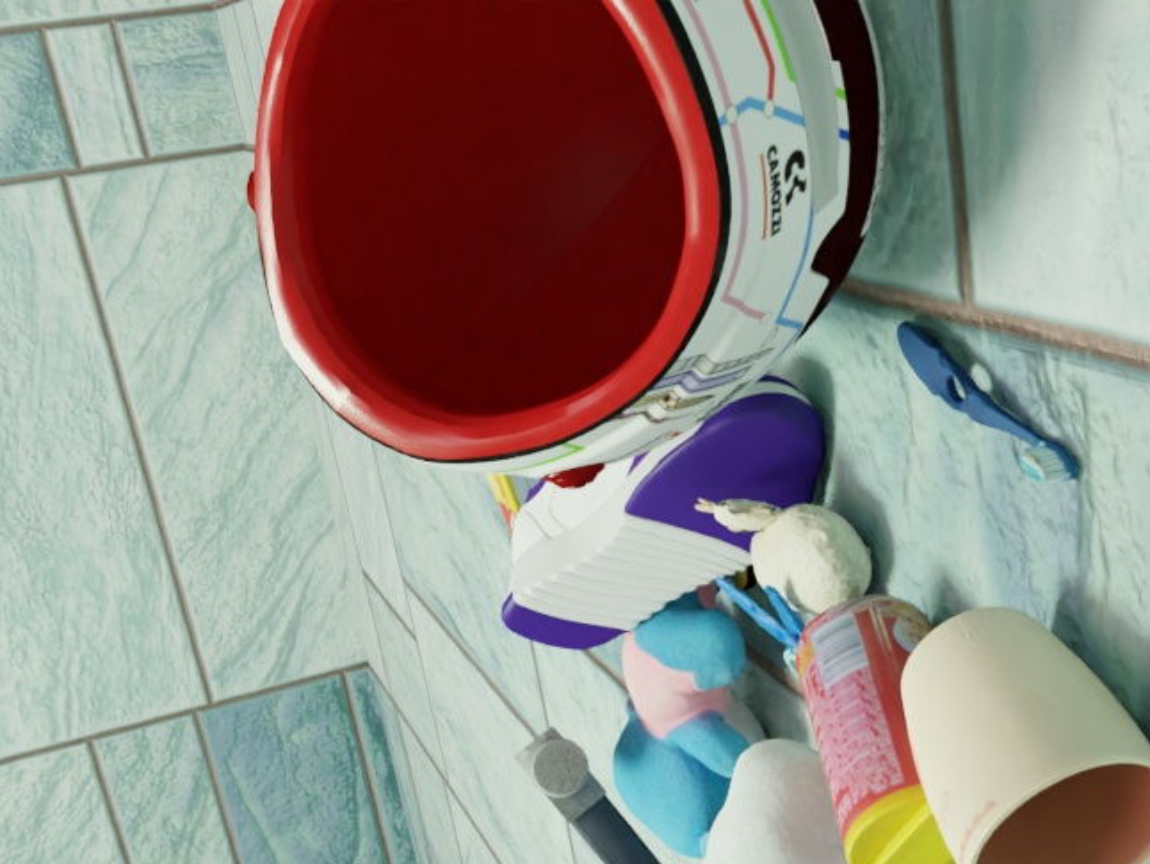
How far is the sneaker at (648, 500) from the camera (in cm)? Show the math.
Edges: (502, 606), (827, 453)
Real size across the view ≈ 19.7 cm
Size in pixels = √((827 - 502)² + (606 - 453)²) = 359 px
Focal length ≈ 1630 px
Distance from the camera = focal length · real size / size in pixels = 1630 · 19.7 / 359 = 89.4 cm
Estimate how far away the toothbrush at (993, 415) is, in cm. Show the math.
Edges: (898, 325), (1075, 479)
Real size across the view ≈ 9.4 cm
Size in pixels = √((1075 - 898)² + (479 - 325)²) = 235 px
Distance from the camera = focal length · real size / size in pixels = 1630 · 9.4 / 235 = 65.2 cm
